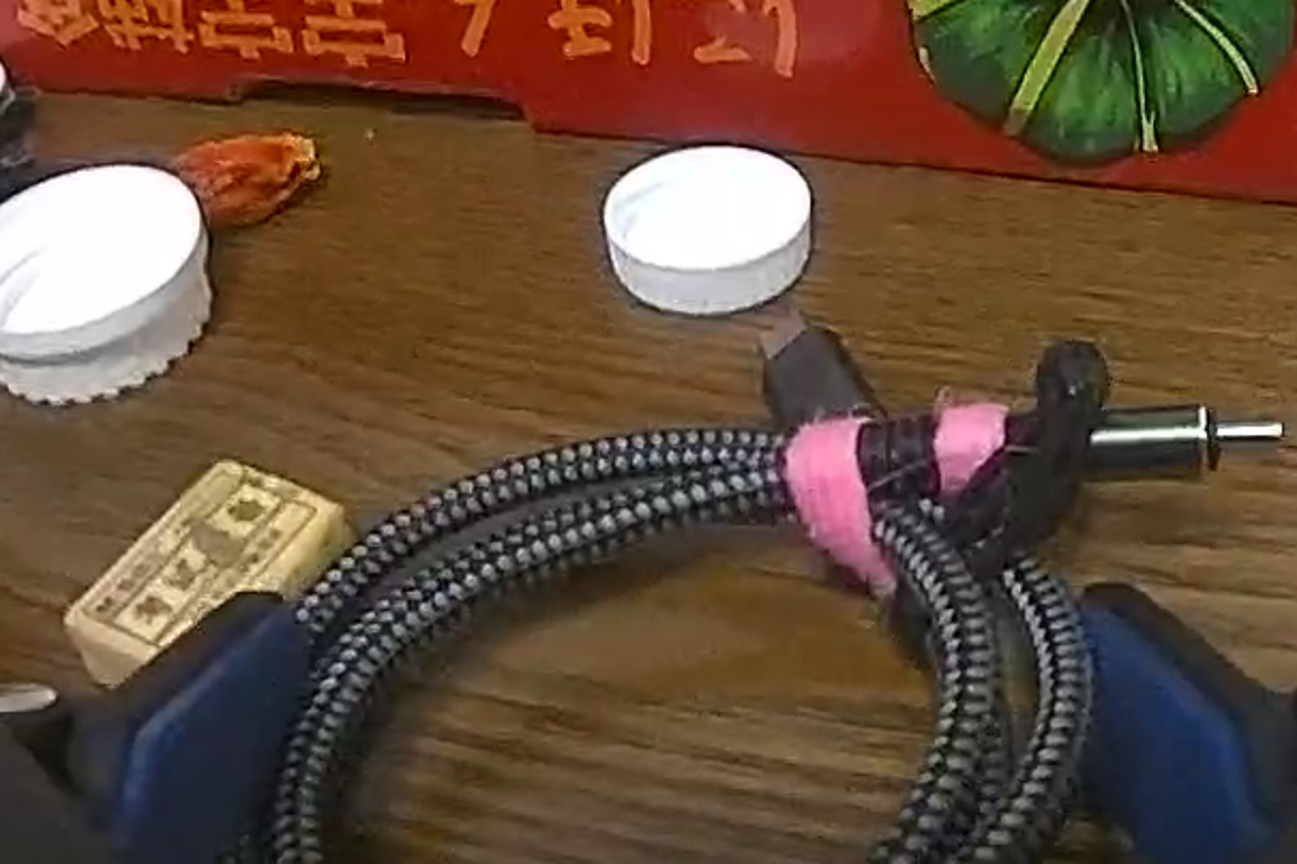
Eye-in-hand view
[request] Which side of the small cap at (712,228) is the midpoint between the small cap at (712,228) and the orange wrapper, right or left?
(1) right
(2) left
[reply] 2
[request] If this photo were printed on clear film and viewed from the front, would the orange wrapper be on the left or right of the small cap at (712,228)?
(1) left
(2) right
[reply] 1
